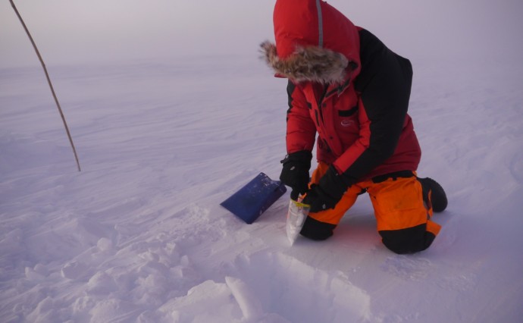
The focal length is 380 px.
Give me the width of the person's left glove at (x=296, y=172), please. Tell me briefly.
Answer:
About 0.12 m, judging by the image.
Determine whether the parka sleeve at (x=377, y=107) is narrower than 0.35 m.
Answer:
Yes.
Planning a pinch grasp: is the black glove at (x=327, y=191) narrower than the 0.072 m finger gap?
Answer:
No.
Can you tell how far the black glove at (x=327, y=191) is from the camera? Tell me briefly.
Answer:
1.67 m.
